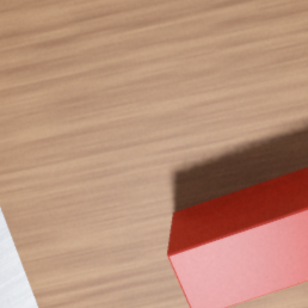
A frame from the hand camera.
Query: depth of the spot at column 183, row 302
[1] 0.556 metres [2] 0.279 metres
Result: [2]
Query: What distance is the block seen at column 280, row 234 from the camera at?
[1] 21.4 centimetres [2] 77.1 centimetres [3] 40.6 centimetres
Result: [1]
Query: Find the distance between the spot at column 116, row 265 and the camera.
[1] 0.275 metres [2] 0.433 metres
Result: [1]
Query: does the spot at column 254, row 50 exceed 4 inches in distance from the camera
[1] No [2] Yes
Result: [2]
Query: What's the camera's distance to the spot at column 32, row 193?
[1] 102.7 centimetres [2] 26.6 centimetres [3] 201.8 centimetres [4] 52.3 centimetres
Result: [2]
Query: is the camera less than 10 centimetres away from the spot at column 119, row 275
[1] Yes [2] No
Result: [2]
